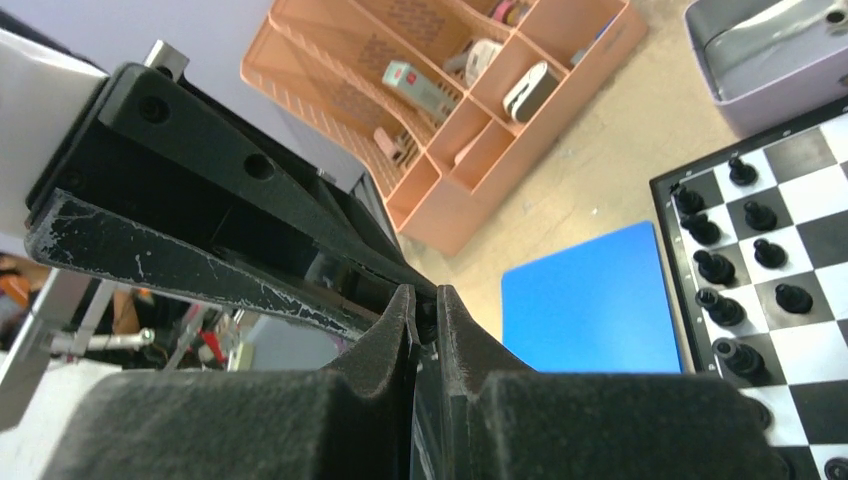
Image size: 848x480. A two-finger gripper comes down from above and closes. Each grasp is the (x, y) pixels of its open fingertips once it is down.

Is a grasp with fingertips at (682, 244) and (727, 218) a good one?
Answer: Yes

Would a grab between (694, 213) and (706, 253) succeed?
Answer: Yes

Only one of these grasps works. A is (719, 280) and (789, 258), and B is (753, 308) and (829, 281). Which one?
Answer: B

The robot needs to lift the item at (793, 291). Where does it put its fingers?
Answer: [[755, 279], [839, 321]]

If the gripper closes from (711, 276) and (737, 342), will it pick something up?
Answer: Yes

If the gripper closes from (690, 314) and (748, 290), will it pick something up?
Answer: Yes

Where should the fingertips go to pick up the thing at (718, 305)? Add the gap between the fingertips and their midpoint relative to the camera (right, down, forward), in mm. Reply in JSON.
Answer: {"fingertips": [[694, 313], [750, 300]], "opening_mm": 33, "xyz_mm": [188, 39, 279]}

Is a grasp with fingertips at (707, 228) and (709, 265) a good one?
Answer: No

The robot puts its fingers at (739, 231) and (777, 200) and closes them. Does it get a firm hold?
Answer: Yes

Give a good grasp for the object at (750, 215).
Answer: [[754, 199], [761, 236]]

